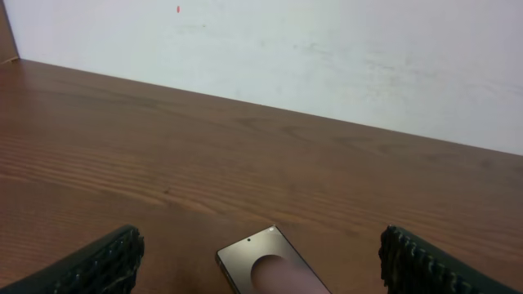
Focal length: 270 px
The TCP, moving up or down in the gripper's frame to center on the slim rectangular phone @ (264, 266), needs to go 147 millimeters down.
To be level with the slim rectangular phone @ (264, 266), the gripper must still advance 111 millimeters.
